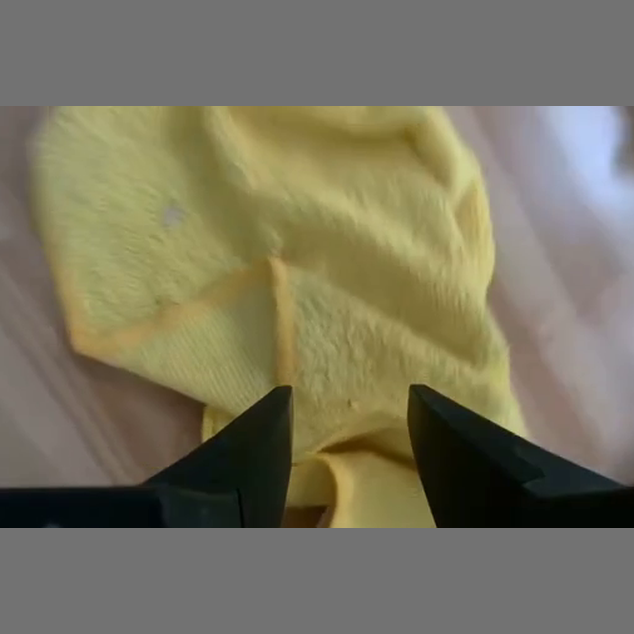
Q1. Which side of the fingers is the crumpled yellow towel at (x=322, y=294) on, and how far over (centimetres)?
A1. 0.7 to the left

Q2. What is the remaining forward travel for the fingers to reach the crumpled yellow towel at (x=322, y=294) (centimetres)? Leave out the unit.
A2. 5.3

